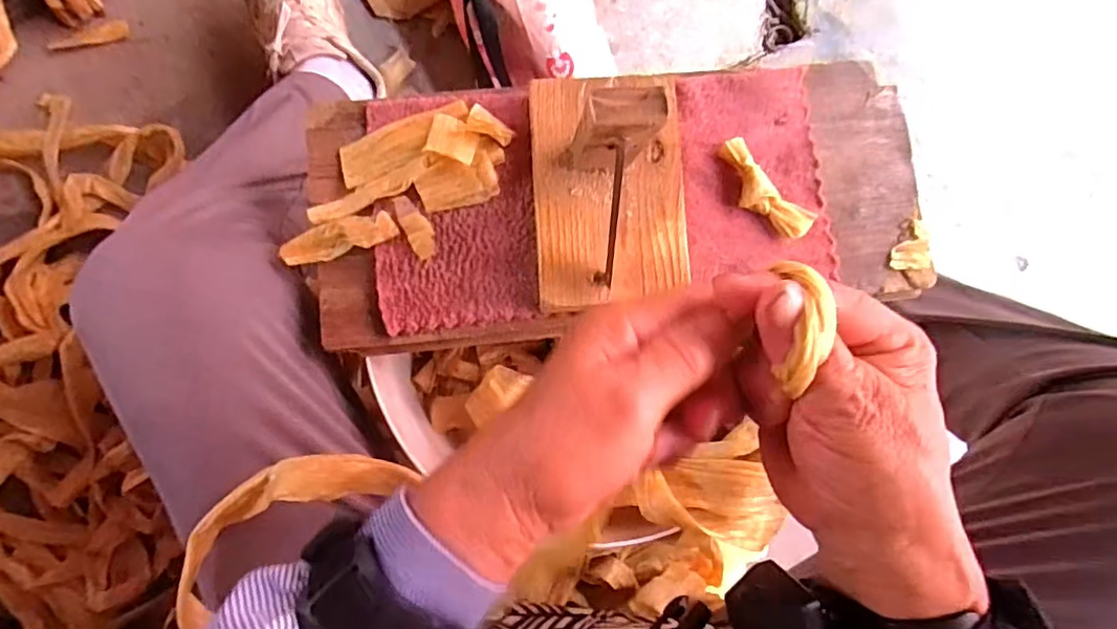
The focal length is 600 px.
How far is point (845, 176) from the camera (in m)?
0.357
